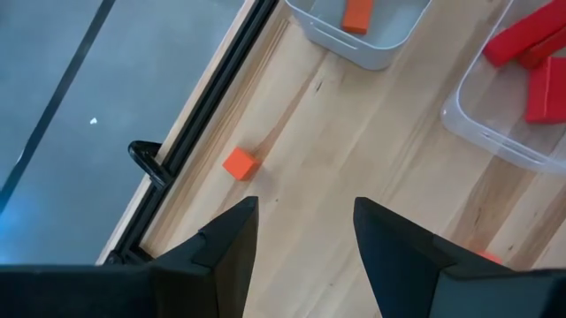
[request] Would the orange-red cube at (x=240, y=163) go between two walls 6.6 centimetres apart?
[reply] yep
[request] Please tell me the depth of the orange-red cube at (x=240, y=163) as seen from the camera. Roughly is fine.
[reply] 14 inches
